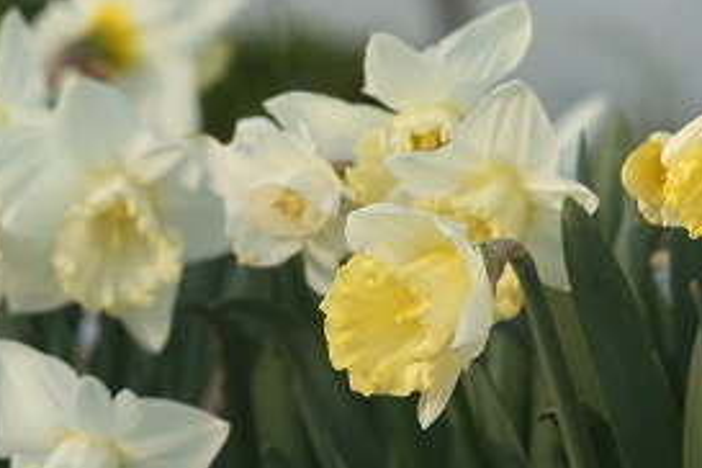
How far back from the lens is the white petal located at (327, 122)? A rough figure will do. 80 cm
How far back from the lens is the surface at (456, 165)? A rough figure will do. 75 cm
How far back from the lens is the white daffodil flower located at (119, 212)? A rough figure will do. 86 cm
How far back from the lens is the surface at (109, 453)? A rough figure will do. 80 cm
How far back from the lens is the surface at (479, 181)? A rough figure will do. 76 cm
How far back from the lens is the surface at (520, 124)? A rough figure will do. 75 cm
